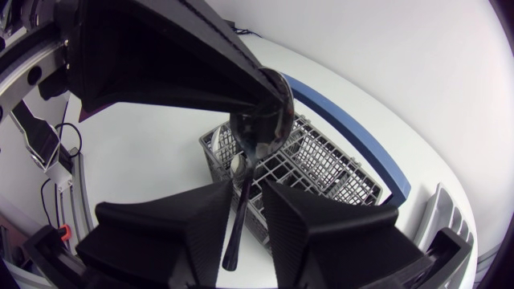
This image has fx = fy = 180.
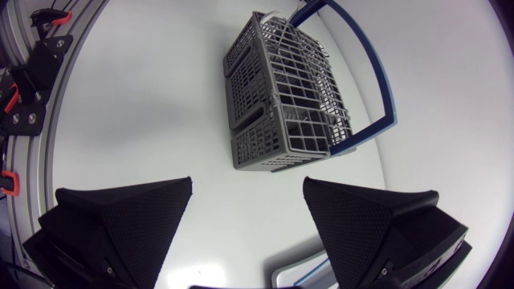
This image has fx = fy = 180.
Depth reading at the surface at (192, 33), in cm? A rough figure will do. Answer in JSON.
{"result_cm": 31}
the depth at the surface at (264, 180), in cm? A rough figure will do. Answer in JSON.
{"result_cm": 28}
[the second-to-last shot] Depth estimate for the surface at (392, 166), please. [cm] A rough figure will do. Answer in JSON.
{"result_cm": 10}
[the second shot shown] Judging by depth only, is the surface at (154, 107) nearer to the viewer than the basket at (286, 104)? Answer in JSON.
{"result": false}
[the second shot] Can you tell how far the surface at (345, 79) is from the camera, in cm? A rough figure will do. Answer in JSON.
{"result_cm": 60}
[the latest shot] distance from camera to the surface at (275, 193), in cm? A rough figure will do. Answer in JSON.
{"result_cm": 29}
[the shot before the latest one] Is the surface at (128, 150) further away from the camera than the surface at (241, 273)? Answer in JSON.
{"result": true}
